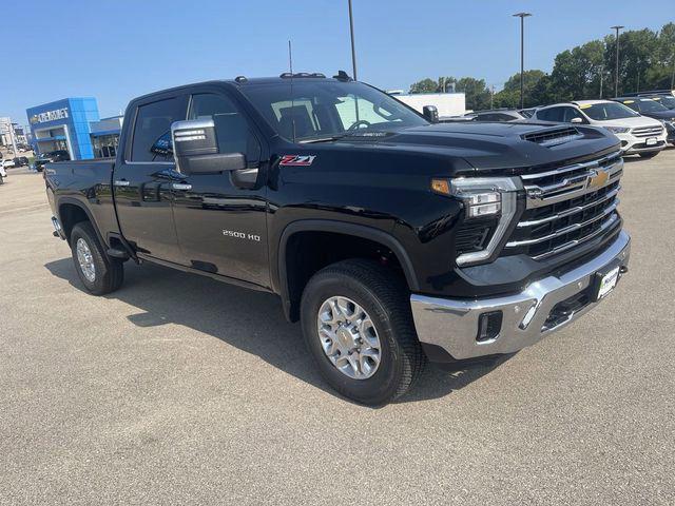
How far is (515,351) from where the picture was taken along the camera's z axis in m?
2.80

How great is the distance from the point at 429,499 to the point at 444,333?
76 cm

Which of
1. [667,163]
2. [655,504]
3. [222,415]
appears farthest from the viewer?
[667,163]

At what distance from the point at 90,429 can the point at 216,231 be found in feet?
4.98

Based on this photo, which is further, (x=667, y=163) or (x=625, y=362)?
(x=667, y=163)

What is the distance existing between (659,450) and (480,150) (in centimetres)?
169

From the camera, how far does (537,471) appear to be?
254cm

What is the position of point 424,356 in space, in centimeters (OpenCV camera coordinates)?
(49, 58, 303)

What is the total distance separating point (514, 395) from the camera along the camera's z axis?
10.5 ft

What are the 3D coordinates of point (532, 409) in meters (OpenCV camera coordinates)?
(1.10, 0.89, 3.05)

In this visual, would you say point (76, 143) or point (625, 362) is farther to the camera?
point (76, 143)

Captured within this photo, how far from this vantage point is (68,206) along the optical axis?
6.15m

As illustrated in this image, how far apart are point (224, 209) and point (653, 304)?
349 cm

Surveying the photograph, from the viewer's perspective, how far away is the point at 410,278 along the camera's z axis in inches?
108

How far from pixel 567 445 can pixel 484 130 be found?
181cm

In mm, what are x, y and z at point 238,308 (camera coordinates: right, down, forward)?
(-942, 529, 5145)

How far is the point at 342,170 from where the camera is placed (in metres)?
2.96

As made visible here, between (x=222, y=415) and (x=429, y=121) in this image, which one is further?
(x=429, y=121)

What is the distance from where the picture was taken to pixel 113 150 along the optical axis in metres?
6.75

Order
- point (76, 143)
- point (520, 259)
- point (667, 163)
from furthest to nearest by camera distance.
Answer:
point (76, 143) → point (667, 163) → point (520, 259)

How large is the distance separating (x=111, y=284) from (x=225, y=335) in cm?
207

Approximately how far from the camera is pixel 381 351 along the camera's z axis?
301 centimetres

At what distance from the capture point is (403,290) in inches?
118
